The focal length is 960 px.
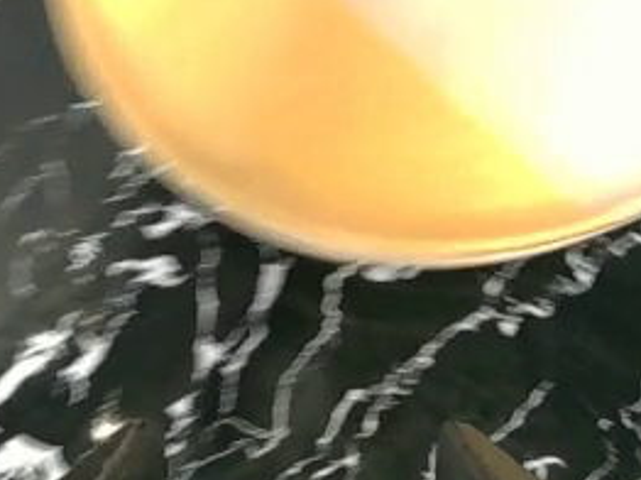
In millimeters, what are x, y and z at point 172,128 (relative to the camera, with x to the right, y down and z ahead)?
(-38, -28, 250)

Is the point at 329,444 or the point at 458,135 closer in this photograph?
the point at 458,135

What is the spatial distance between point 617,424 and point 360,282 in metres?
0.10

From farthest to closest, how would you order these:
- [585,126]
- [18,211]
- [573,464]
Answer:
[18,211], [573,464], [585,126]

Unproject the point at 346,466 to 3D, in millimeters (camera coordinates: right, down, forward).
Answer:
(9, 76, 315)

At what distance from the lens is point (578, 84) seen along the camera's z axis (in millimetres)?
245

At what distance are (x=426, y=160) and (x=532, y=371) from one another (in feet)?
0.35

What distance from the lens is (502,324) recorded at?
0.32 meters

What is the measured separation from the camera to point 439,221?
0.24 metres

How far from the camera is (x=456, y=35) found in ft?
0.83

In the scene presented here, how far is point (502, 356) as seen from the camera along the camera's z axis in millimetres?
320

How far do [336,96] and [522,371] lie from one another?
12.2 cm

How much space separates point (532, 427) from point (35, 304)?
0.571ft

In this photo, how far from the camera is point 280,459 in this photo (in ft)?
1.04

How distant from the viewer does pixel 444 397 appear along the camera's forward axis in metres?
0.32

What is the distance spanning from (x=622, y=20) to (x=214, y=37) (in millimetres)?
105

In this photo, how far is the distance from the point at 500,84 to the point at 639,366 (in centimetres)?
12.3

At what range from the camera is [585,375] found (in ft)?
1.04

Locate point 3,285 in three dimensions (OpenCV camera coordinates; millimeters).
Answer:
(-110, 16, 332)

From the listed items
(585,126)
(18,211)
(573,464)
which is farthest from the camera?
(18,211)

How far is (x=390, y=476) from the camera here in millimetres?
314

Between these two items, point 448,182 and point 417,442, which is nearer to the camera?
point 448,182
